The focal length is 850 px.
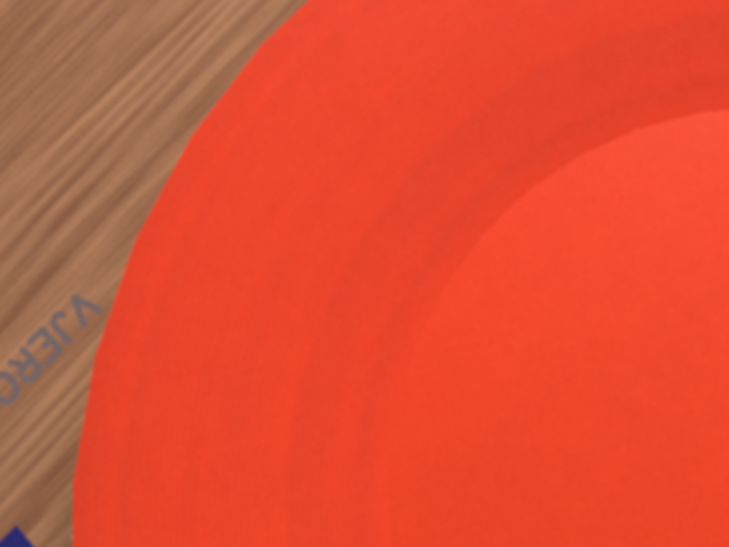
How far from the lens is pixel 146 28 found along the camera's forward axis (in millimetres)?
187

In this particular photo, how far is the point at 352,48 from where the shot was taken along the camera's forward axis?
0.16 m

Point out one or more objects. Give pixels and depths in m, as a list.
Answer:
- plate (721, 327): 0.148 m

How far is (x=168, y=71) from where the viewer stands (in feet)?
0.60

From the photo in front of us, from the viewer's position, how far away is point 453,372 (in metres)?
0.16

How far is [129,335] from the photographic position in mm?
161

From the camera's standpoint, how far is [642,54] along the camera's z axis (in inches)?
5.94

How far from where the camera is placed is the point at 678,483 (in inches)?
5.82

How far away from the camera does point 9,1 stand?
0.20 meters
